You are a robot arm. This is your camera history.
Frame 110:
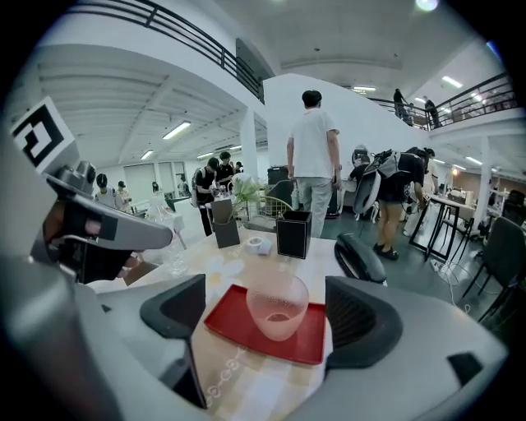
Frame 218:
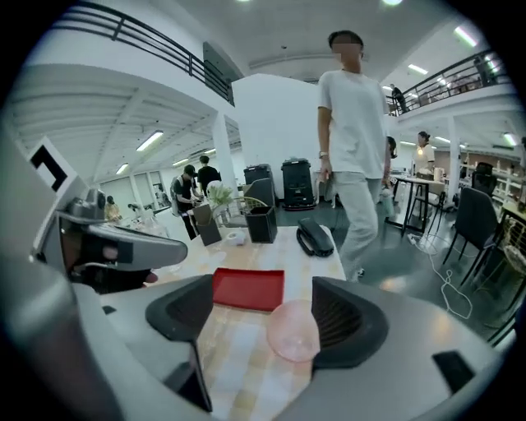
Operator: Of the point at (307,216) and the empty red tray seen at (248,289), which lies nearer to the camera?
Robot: the empty red tray seen at (248,289)
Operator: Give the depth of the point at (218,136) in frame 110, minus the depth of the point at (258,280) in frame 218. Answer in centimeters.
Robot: 320 centimetres
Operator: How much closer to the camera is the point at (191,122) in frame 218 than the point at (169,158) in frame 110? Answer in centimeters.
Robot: 149 centimetres
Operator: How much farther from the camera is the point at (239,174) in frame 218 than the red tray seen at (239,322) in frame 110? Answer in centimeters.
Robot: 374 centimetres
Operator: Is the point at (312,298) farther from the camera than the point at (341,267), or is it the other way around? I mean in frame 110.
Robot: the point at (341,267)
